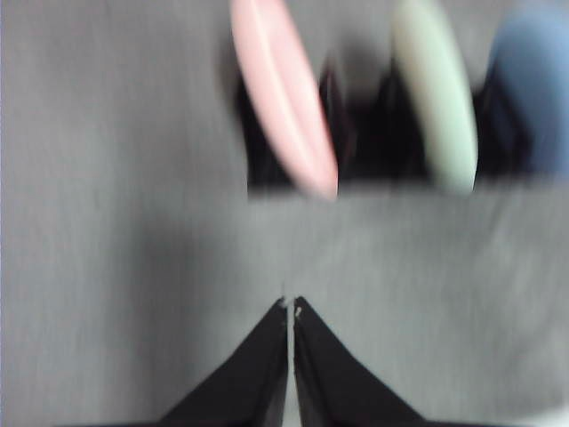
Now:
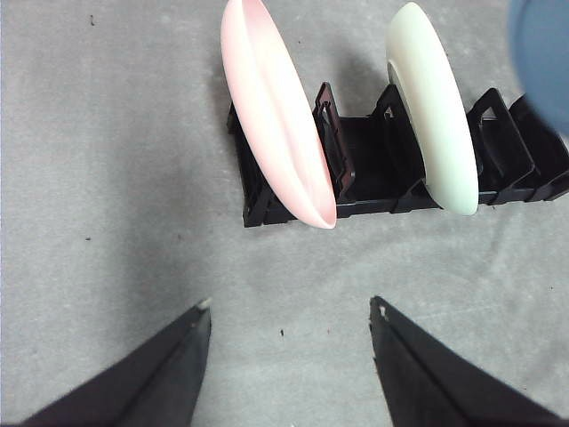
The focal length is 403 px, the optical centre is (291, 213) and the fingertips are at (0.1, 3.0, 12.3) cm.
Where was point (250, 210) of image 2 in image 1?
[253, 177]
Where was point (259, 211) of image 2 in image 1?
[263, 179]
